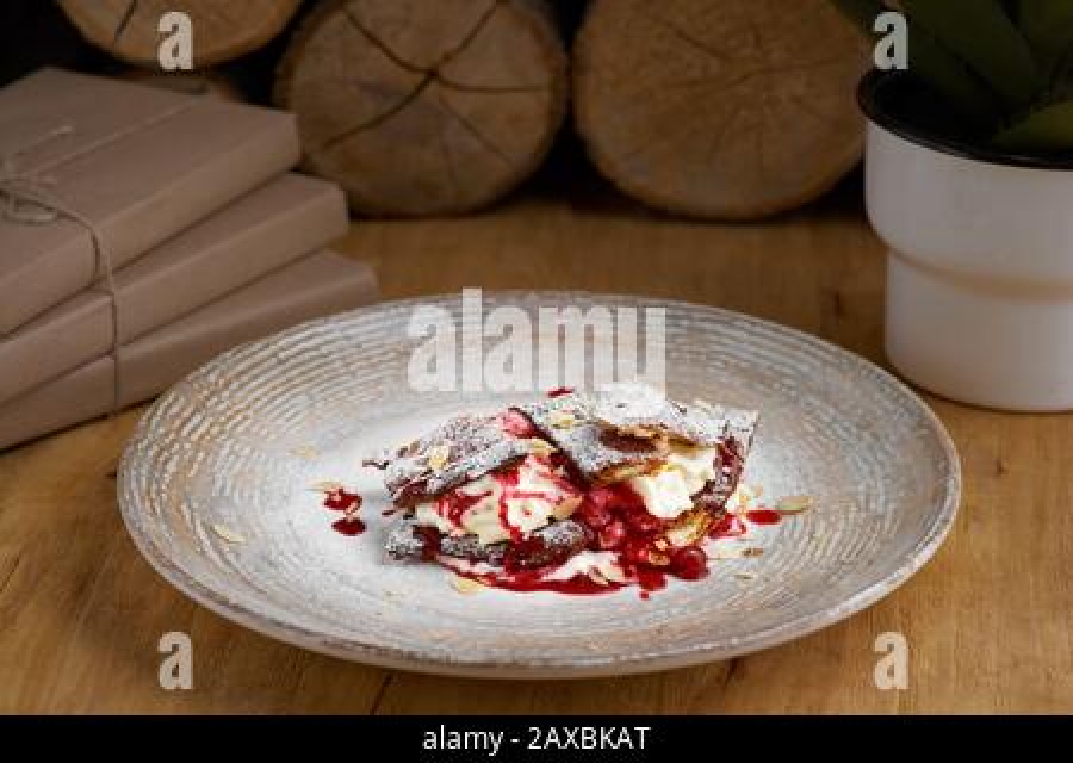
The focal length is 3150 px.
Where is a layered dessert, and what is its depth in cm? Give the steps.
Location: (568, 489)
Opposite edges: (397, 509), (740, 470)
Span in pixels = sqrt((740 - 397)^2 + (509 - 470)^2) = 345 px
Real span: about 11.3 cm
Depth = focal length * real span / span in pixels = 3150 * 11.3 / 345 = 103.2 cm
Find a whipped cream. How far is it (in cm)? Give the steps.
Location: (504, 504)
Opposite edges: (418, 523), (575, 489)
Span in pixels = sqrt((575 - 418)^2 + (523 - 489)^2) = 161 px
Real span: about 5.3 cm
Depth = focal length * real span / span in pixels = 3150 * 5.3 / 161 = 103.7 cm
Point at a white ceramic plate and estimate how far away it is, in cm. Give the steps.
Location: (413, 616)
Opposite edges: (120, 501), (957, 501)
Span in pixels = 957 - 120 = 837 px
Real span: about 28.3 cm
Depth = focal length * real span / span in pixels = 3150 * 28.3 / 837 = 106.5 cm
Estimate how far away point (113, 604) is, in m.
1.053
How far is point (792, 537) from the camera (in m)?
1.055
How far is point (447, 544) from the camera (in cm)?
103.2
